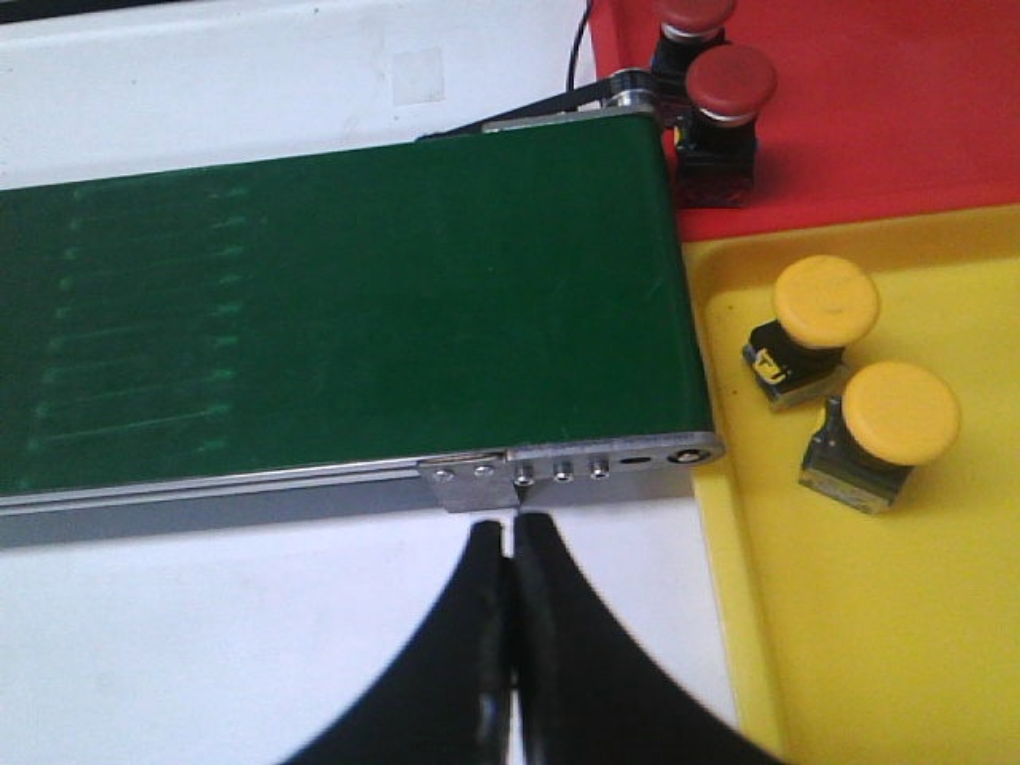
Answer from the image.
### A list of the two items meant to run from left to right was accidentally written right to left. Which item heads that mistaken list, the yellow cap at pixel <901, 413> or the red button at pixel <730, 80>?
the yellow cap

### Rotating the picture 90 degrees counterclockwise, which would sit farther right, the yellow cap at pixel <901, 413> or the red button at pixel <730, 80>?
the yellow cap

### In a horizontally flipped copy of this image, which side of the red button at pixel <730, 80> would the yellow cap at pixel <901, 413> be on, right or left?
left

